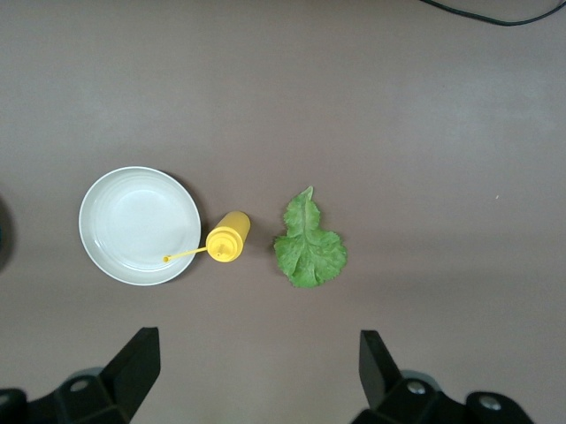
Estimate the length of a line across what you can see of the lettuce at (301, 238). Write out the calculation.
Actual span ≈ 14.2 cm
Endpoints: (285, 209), (325, 281)
Span in the image = √((325 − 285)² + (281 − 209)²) = 82 px
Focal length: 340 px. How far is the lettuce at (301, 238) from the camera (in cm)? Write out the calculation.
Distance = focal length × actual span ÷ span in the image = 340 × 14.2 ÷ 82 = 58.9 cm
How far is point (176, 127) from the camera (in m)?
0.56
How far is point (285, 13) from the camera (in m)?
0.53
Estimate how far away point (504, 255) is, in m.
0.59
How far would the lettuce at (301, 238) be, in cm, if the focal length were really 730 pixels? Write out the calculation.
Distance = focal length × actual span ÷ span in the image = 730 × 14.2 ÷ 82 = 126.4 cm
